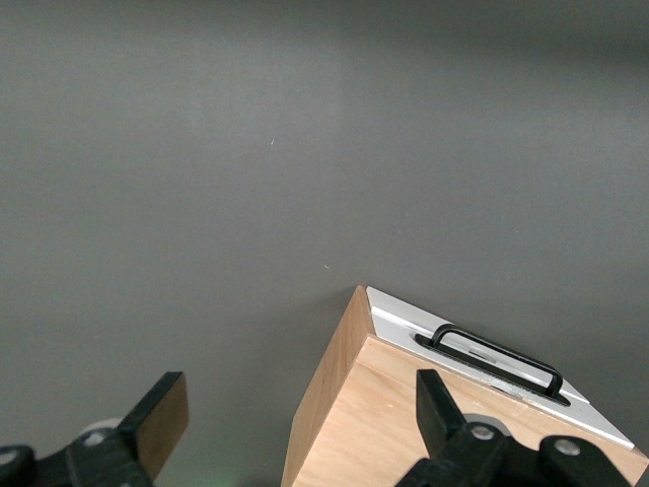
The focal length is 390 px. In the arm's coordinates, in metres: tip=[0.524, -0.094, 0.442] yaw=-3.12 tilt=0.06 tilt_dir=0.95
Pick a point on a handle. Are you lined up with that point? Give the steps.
Handle: pixel (447, 329)
Spot straight below the gripper: (331, 248)
Offset right in the image: about 0.137 m
Offset up in the image: about -0.075 m
Image right, in the arm's axes = (cos(yaw), sin(yaw)) = (cos(-3.12), sin(-3.12)) = (-1.000, -0.022)
Image up, in the arm's axes = (-sin(yaw), cos(yaw)) = (0.022, -1.000)
Move = offset right * image right + offset up * image up = 0.137 * (-1.000, -0.022) + (-0.075) * (0.022, -1.000) = (-0.139, 0.072) m
Goal = tip + move = (0.524, -0.094) + (-0.139, 0.072) = (0.385, -0.022) m
Distance to move = sqrt((-0.139)^2 + 0.072^2) = 0.157 m
Lined up (within 0.02 m)? 0.157 >= 0.02, so no
